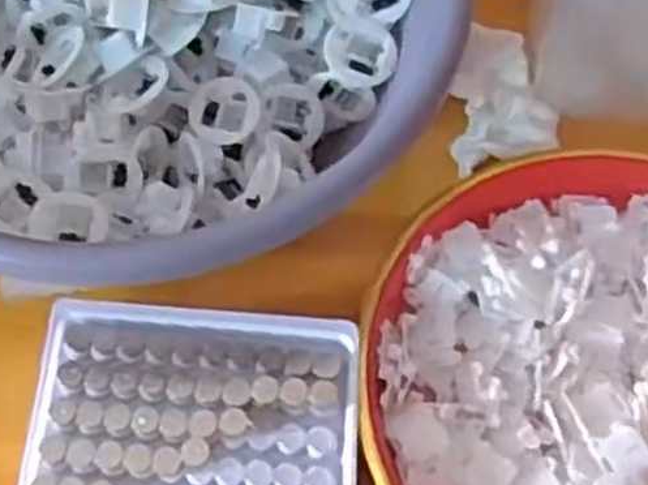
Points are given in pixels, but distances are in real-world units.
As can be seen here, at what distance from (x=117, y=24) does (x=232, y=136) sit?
0.072 m

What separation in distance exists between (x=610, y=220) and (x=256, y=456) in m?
0.197

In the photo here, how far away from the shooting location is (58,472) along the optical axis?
375mm

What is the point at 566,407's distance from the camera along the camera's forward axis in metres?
0.414

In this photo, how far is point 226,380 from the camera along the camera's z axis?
1.298 ft

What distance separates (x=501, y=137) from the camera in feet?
1.574

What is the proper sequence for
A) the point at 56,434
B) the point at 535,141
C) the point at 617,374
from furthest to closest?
the point at 535,141, the point at 617,374, the point at 56,434

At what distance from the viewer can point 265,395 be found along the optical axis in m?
0.391

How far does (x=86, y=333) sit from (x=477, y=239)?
18.1 cm

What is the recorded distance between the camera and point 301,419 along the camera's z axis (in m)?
0.391

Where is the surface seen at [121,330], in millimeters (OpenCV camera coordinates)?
(-85, 37, 398)

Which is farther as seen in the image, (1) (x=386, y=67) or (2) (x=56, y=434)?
(1) (x=386, y=67)

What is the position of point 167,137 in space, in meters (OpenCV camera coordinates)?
(-0.073, -0.049, 0.437)

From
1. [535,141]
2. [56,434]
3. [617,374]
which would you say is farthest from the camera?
[535,141]

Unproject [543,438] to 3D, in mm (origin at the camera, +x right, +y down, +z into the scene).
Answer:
(88, 79, 409)

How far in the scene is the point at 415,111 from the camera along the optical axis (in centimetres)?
37.1

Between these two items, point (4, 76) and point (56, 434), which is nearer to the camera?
point (56, 434)

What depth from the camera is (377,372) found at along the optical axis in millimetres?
407

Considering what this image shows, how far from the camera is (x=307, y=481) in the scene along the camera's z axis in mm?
382

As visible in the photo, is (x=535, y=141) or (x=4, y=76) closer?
(x=4, y=76)

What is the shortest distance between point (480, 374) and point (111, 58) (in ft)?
0.686

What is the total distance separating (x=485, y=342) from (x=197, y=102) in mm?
165

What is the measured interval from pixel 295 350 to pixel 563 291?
0.122m
